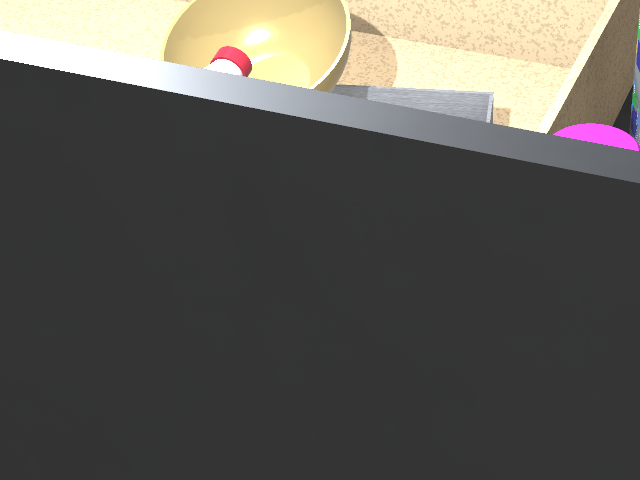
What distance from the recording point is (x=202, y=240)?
2.465 feet

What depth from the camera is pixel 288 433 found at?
0.796 metres

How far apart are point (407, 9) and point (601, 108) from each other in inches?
9.19

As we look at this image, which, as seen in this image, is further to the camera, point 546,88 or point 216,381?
point 546,88

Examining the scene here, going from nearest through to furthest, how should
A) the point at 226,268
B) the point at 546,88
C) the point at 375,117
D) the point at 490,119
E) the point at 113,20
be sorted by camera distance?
the point at 375,117, the point at 226,268, the point at 490,119, the point at 546,88, the point at 113,20

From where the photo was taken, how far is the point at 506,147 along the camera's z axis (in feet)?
2.218

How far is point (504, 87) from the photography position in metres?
1.560

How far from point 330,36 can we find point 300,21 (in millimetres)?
35

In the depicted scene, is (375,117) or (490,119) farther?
(490,119)

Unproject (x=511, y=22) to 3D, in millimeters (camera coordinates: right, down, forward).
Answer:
(163, -185, 1578)

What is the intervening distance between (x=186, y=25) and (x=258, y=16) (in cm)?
6.2

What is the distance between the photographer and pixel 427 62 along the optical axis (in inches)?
62.86

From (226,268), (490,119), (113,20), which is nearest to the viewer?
(226,268)

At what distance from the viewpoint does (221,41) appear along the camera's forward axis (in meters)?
1.519

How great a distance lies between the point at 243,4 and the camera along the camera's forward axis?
4.979ft

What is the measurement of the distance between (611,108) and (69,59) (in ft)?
2.719

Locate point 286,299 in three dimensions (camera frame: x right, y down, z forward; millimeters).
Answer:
(-14, 24, 752)

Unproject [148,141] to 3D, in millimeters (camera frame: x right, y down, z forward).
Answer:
(-68, -39, 733)

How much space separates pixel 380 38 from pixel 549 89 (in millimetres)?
167

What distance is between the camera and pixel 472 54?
1.605 metres

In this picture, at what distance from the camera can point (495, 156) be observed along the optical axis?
673 millimetres

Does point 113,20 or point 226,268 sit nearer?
point 226,268

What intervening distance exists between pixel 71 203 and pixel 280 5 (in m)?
0.770
